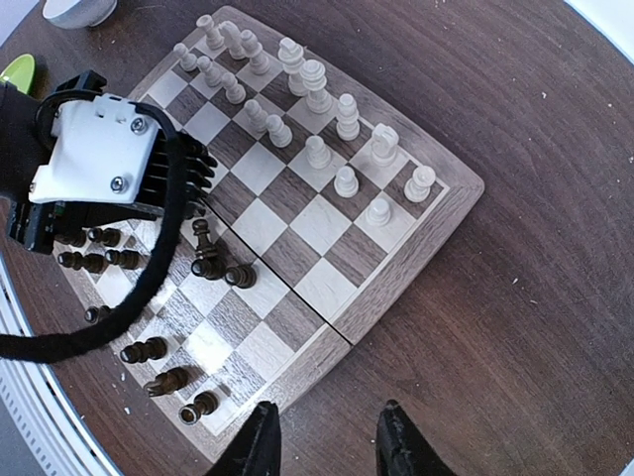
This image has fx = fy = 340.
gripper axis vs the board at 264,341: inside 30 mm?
no

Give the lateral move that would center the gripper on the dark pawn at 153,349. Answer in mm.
120 left

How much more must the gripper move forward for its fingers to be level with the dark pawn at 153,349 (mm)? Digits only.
94

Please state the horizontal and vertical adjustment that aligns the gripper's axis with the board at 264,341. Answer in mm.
40 left / 63 down

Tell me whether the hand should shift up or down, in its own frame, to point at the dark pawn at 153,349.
down

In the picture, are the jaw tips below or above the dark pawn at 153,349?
below

